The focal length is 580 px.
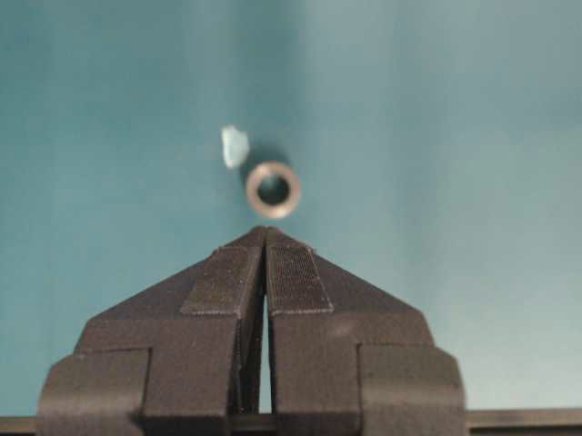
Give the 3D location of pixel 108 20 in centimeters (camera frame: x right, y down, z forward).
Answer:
(-8.1, -9.1, 27.1)

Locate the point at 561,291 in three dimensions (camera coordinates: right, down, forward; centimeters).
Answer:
(14.1, 3.8, 28.8)

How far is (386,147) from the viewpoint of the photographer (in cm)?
27.9

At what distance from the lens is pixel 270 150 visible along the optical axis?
278mm

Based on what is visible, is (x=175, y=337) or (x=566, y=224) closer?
(x=175, y=337)

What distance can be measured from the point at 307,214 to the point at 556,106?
0.432 feet

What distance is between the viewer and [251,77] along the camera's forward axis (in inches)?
10.82

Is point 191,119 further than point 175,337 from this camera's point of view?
Yes

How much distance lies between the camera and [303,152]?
0.278 m

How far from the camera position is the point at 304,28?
0.274m

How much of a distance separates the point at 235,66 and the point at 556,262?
0.185 m

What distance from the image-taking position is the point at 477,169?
281 mm

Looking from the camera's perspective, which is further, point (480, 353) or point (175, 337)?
point (480, 353)

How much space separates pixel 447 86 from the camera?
27.7 cm

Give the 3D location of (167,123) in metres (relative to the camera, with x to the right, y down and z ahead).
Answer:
(-0.054, -0.044, 0.276)

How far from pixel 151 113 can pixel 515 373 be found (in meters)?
0.222

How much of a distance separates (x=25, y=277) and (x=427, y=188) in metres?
0.201

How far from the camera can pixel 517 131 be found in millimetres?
280

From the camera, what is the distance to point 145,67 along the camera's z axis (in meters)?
0.273

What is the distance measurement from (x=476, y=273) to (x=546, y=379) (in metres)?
0.067

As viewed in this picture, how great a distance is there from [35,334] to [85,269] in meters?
0.042
